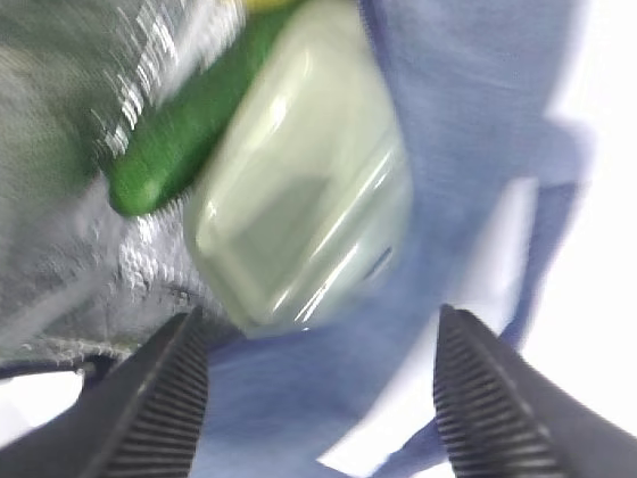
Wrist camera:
Measured from the camera, the farther of the spot at pixel x=452, y=353 and the spot at pixel x=628, y=376 is the spot at pixel x=628, y=376.
Measured from the camera, the farther of the spot at pixel x=555, y=476 and the spot at pixel x=587, y=295 is the spot at pixel x=587, y=295.
Measured from the camera, the farther of the spot at pixel x=622, y=282 and the spot at pixel x=598, y=442 is the spot at pixel x=622, y=282.
From the spot at pixel x=555, y=476 to the spot at pixel x=622, y=282 it is 157mm.
Measured from the camera, the spot at pixel x=634, y=231 is 198mm away.
As the crow flies, the spot at pixel x=598, y=442 to the spot at pixel x=587, y=295 is 149mm.
